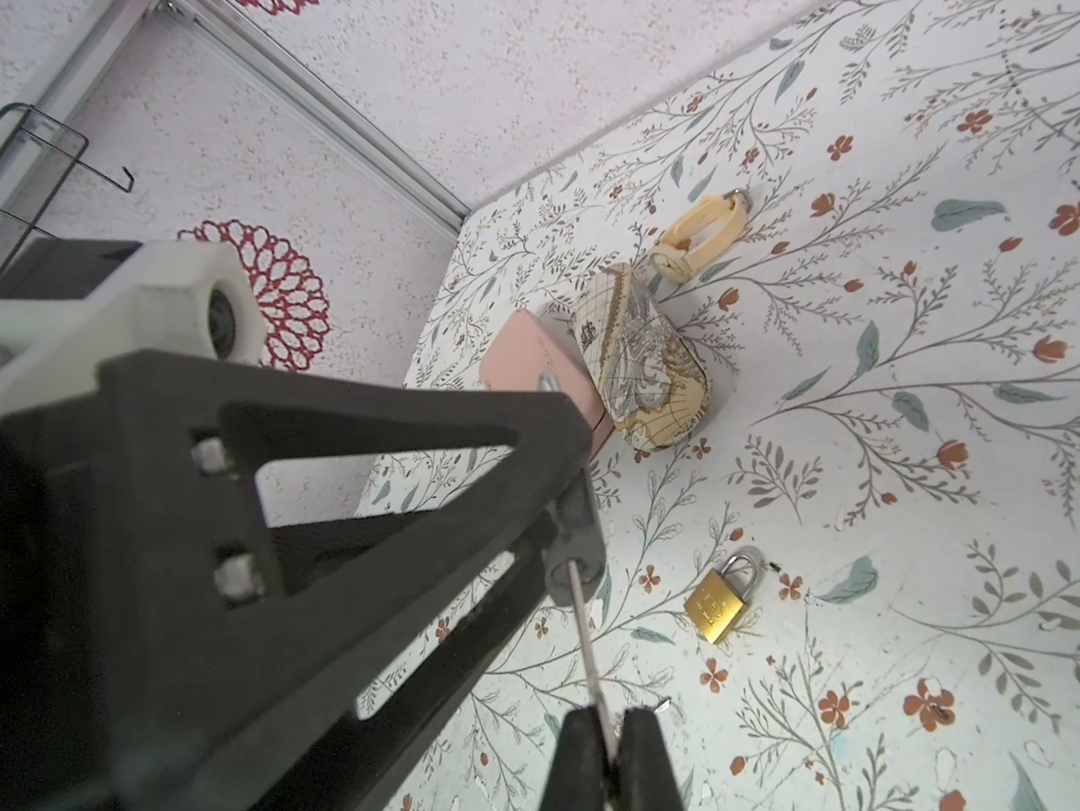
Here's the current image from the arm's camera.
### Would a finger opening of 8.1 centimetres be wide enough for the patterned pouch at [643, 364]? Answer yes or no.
Yes

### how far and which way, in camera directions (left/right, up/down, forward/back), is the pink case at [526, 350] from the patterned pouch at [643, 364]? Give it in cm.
left: 8.6, up: 2.1 and forward: 10.4

